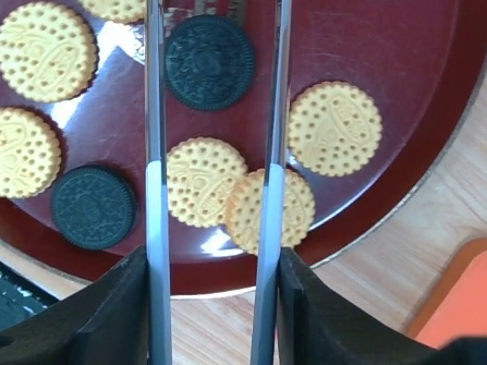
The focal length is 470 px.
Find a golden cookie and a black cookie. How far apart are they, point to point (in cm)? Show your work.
Golden cookie: pixel (336, 123), depth ~ 23.5 cm
Black cookie: pixel (208, 46), depth ~ 22.7 cm
Difference across the image ~ 7.3 cm
Depth difference = 23.5 - 22.7 = 0.8 cm
Straight-line distance = sqrt(difference across the image**2 + depth difference**2) = sqrt(7.3**2 + 0.8**2) = 7.3 cm
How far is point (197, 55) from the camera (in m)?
0.228
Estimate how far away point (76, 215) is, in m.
0.248
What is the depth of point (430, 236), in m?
0.267
